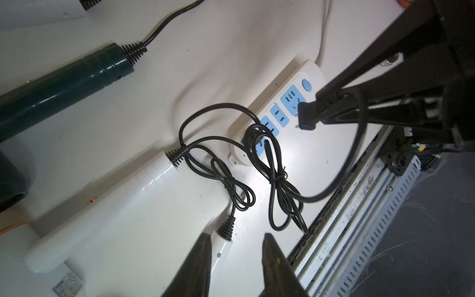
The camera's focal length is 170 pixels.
Would the dark green handle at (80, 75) mostly fit inside a crop of the image's left half? yes
Switching this landscape shot to portrait by rotating it 90 degrees to the left, is the dark green handle above or below the white power strip? below
Suppose the white power strip were carried across to the other side of the gripper. Would the gripper then be to the right of it, as the camera sees it? yes
